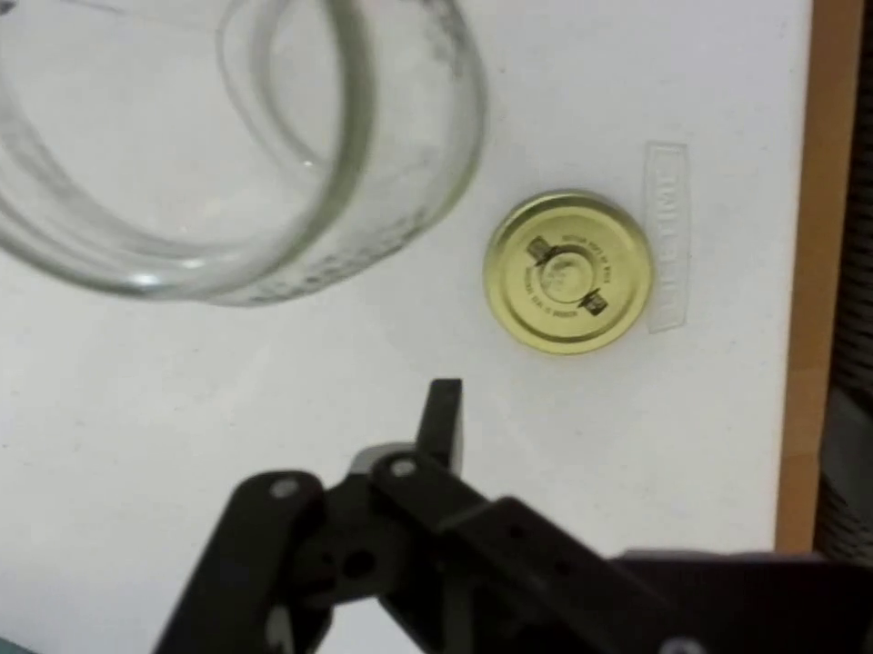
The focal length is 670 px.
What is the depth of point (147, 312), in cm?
26.9
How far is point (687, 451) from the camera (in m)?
0.300
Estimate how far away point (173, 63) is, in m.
0.238
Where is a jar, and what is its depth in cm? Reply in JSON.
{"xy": [208, 148], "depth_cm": 24.8}
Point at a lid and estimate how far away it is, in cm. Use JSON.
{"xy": [567, 257], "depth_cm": 25.8}
